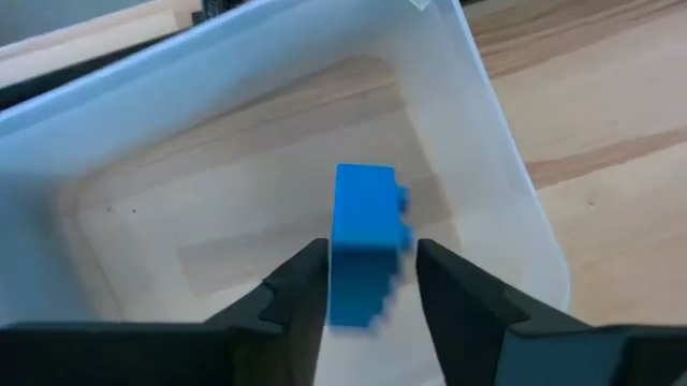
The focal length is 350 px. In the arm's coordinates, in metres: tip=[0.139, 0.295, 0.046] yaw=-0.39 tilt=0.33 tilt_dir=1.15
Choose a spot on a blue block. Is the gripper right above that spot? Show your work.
Blue block: at (365, 216)
Where the gripper would land: (377, 257)
Gap right in the image ~ -0.004 m
Gap up in the image ~ 0.013 m
Image right, in the arm's axes = (cos(yaw), sin(yaw)) = (cos(-0.39), sin(-0.39)) = (0.925, -0.380)
Image up, in the arm's axes = (-sin(yaw), cos(yaw)) = (0.380, 0.925)
Move = gap right * image right + gap up * image up = -0.004 * (0.925, -0.380) + 0.013 * (0.380, 0.925) = (0.001, 0.014) m
New position = tip + move = (0.139, 0.295) + (0.001, 0.014) = (0.140, 0.309) m
Distance to move = sqrt(0.001**2 + 0.014**2) = 0.014 m
Lined up (within 0.02 m)? 0.014 < 0.02, so yes
